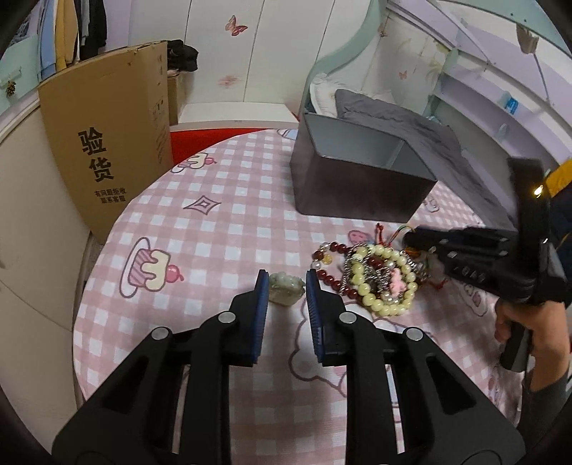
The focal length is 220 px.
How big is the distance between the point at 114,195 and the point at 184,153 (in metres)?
0.439

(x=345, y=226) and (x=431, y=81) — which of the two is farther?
(x=431, y=81)

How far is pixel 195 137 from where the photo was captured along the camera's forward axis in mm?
952

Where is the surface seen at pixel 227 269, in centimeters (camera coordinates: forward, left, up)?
(16.0, 4.5, -3.7)

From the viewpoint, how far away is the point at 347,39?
1.002 m

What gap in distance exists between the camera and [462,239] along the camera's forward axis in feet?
0.577

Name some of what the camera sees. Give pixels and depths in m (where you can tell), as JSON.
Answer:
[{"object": "grey open box", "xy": [361, 171], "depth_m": 0.178}, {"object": "tall cardboard box", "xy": [107, 143], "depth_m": 0.509}, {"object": "pale green jade pendant", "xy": [285, 293], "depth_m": 0.137}, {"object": "grey quilt", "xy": [422, 132], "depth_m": 1.137}, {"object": "cream bead bracelet", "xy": [388, 282]}, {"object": "dark red bead bracelet", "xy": [331, 264]}]

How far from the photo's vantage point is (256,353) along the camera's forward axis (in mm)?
64

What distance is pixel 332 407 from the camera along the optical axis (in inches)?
4.06

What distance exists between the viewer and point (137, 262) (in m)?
0.143

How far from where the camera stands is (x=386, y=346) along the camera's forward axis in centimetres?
6.3

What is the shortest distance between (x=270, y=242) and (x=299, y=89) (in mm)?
1365

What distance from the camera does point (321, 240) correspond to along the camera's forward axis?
19.7 centimetres

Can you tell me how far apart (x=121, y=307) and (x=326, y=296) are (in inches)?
5.58

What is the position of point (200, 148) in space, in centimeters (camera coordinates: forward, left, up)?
(100.6, 43.9, 36.0)

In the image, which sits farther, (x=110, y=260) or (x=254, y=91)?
(x=254, y=91)

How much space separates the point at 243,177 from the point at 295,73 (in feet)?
4.137

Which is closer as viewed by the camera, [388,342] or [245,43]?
[388,342]
